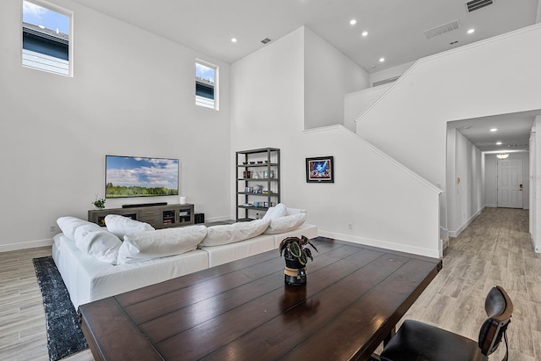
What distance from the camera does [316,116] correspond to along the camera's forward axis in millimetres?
6500

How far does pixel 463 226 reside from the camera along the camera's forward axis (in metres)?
6.61

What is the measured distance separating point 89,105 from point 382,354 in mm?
6452

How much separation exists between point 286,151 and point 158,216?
3.43 metres

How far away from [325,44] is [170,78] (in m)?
4.16

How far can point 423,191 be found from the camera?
4.47 metres

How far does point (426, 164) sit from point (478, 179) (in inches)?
234

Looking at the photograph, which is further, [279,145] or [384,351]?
[279,145]

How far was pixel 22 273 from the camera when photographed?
352 centimetres

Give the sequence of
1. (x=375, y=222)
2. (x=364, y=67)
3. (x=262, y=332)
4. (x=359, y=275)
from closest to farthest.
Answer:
(x=262, y=332)
(x=359, y=275)
(x=375, y=222)
(x=364, y=67)

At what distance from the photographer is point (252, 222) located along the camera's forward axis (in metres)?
2.88

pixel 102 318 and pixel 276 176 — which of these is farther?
pixel 276 176

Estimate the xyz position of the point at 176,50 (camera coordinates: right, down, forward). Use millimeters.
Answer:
(-2463, -3409, 6728)

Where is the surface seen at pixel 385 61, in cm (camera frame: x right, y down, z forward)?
(357, -369, 804)

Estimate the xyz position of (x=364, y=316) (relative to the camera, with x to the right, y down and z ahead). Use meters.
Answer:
(0.41, 0.59, 1.14)

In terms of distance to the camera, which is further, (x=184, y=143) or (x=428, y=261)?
(x=184, y=143)

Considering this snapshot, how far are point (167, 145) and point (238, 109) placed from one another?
95.8 inches

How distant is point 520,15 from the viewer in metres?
5.61

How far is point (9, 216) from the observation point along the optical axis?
4516 millimetres

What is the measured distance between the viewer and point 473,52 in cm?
446

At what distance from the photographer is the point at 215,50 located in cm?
720

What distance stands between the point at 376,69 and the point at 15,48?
917cm

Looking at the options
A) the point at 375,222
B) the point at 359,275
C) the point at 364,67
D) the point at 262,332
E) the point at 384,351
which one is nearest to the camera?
the point at 262,332
